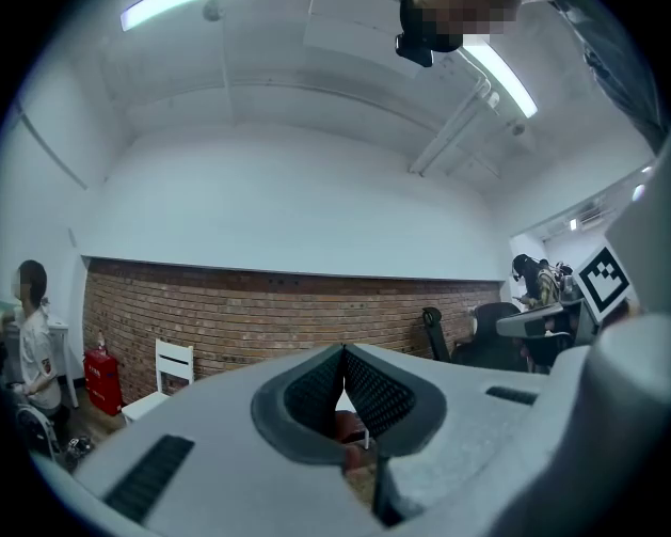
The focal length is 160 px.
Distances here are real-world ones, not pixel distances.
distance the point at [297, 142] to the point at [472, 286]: 260.1 centimeters
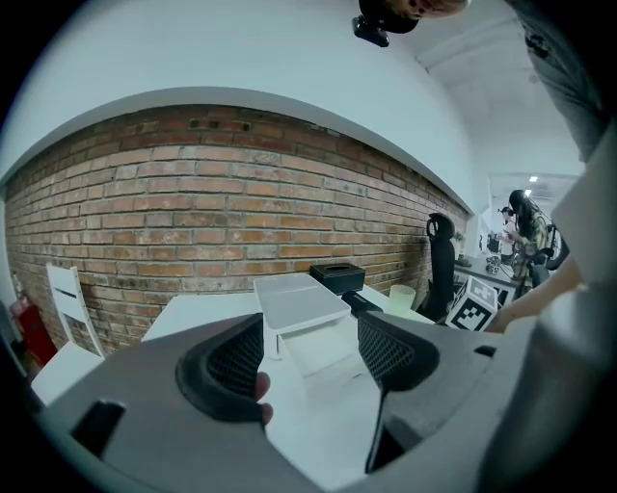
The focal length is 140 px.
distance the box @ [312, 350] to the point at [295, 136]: 69.1 centimeters
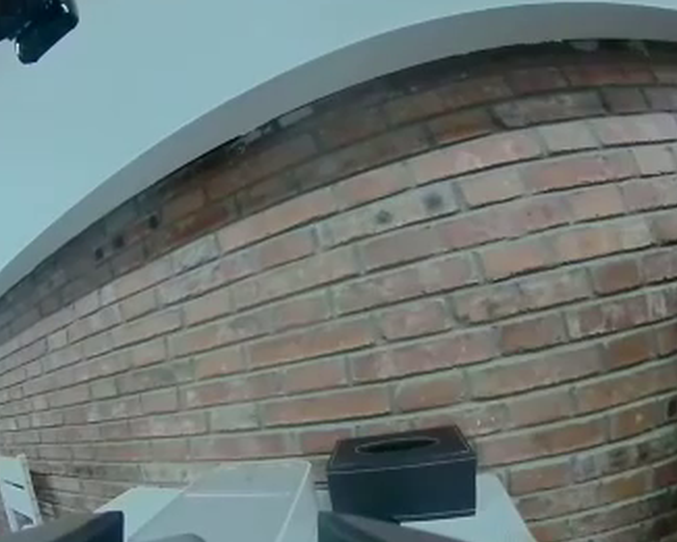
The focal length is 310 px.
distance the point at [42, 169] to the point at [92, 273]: 28.7 centimeters
